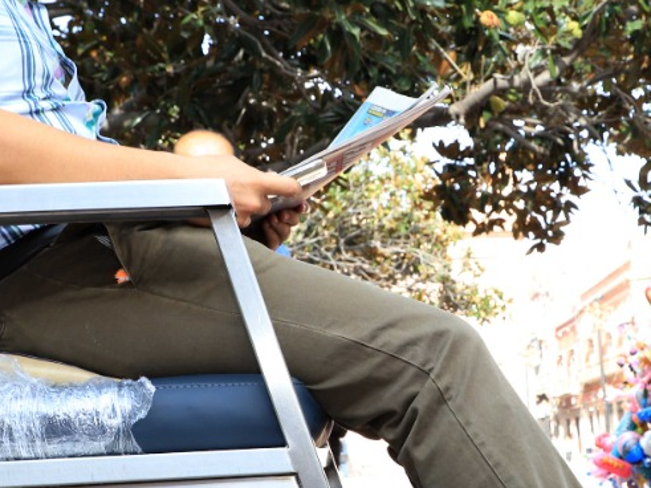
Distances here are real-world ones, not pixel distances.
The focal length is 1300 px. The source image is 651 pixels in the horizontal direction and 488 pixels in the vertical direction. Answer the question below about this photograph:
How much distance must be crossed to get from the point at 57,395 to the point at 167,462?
8.1 inches

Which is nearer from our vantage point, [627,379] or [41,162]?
[41,162]

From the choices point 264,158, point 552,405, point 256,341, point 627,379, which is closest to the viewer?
point 256,341

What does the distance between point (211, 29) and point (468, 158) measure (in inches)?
95.5

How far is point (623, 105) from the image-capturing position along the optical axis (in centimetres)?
861

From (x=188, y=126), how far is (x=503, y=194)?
3.03 m

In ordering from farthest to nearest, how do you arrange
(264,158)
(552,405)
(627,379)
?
(552,405) → (627,379) → (264,158)

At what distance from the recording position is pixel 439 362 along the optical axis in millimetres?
1780

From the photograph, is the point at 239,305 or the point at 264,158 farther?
the point at 264,158

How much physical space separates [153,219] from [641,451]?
35.9ft

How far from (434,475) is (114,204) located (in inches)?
22.0

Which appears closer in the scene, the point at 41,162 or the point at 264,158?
the point at 41,162

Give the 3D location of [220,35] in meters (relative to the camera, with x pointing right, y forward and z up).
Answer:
(-0.58, 7.49, 1.18)

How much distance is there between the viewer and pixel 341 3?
6183 millimetres

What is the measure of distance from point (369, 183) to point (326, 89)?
12.8 m

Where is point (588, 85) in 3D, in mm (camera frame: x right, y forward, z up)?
(1725, 8440, 1044)

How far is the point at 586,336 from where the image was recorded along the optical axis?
7347 cm

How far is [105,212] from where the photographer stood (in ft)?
5.46

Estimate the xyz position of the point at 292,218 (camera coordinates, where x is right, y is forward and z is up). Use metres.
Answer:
(-0.05, 2.20, 0.04)

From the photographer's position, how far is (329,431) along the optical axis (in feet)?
6.67

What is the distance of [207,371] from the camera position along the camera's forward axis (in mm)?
1863

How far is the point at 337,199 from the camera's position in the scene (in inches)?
773

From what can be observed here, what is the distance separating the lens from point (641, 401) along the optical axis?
12133 mm
